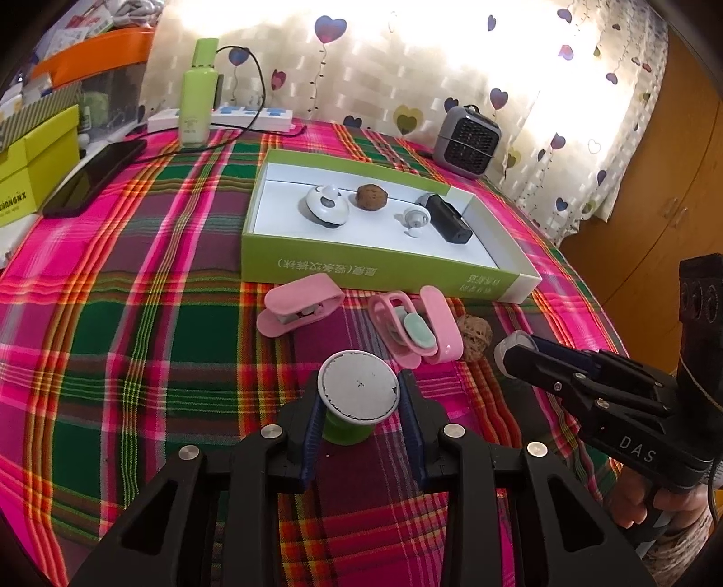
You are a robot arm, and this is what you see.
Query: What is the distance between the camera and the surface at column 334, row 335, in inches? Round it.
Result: From the viewpoint of this photo, the surface at column 334, row 335 is 6 in away.
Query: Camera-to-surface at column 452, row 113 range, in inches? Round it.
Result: Seen from the camera, the surface at column 452, row 113 lies at a depth of 15 in.
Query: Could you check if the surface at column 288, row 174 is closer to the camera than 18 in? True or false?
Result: True
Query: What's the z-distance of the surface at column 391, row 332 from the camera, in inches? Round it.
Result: The depth of the surface at column 391, row 332 is 6 in.
